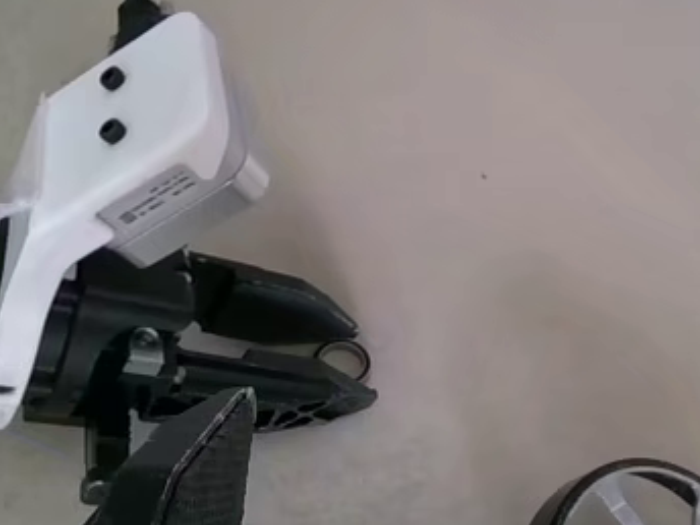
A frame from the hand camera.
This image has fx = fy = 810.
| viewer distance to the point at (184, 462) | 81 mm |
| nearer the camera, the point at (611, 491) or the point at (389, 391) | The point at (611, 491) |
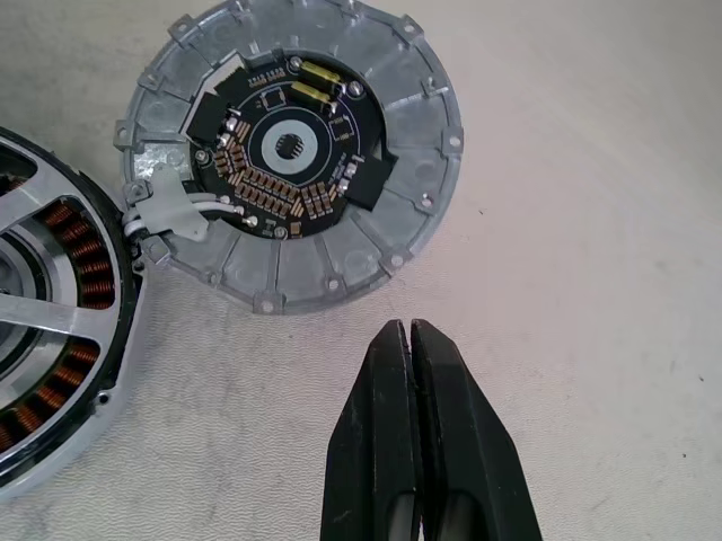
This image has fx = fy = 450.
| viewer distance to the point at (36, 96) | 149 mm |
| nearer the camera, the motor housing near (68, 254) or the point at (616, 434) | The motor housing near (68, 254) |
